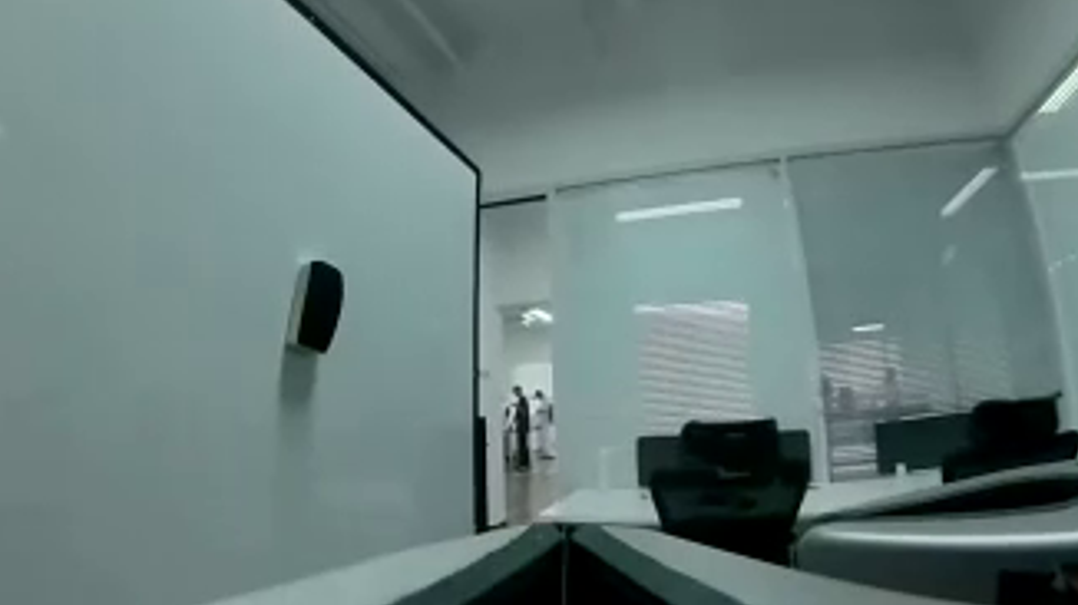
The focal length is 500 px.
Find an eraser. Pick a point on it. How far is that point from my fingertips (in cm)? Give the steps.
Where the fingertips would meet: at (594, 516), depth ≈ 11.0 cm
Eraser: at (315, 305), depth ≈ 56.7 cm
Ahead = object depth - fingertip depth = 56.7 - 11.0 = 45.7 cm
Right of the fingertips ≈ -30.2 cm
Down from the fingertips ≈ -3.1 cm
Distance = √(ahead² + right² + down²) = √(45.7² + (-30.2)² + (-3.1)²) = 54.9 cm
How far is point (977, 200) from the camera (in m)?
2.057
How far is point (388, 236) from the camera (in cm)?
78.7
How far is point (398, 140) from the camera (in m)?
0.844
